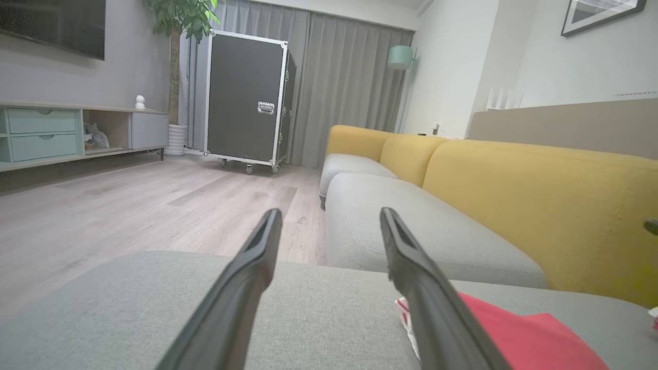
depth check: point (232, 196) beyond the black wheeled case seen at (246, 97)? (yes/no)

no

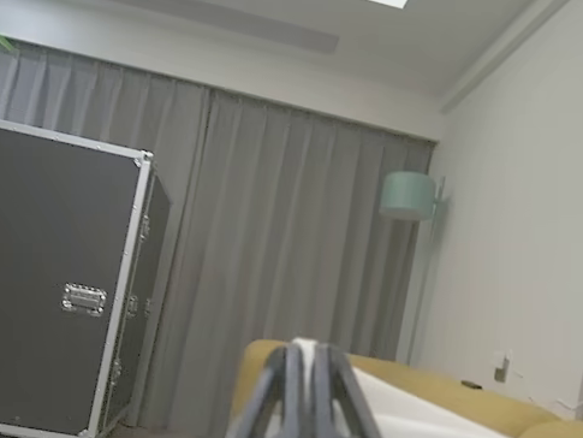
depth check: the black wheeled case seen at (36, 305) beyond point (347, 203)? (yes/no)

no

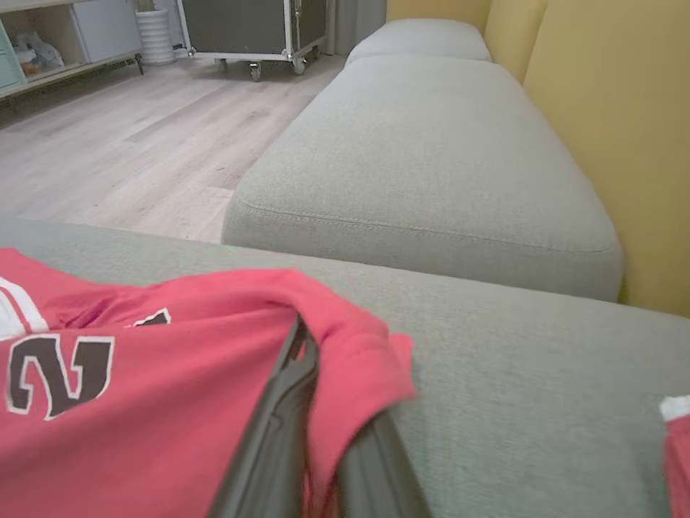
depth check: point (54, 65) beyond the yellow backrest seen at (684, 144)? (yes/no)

yes

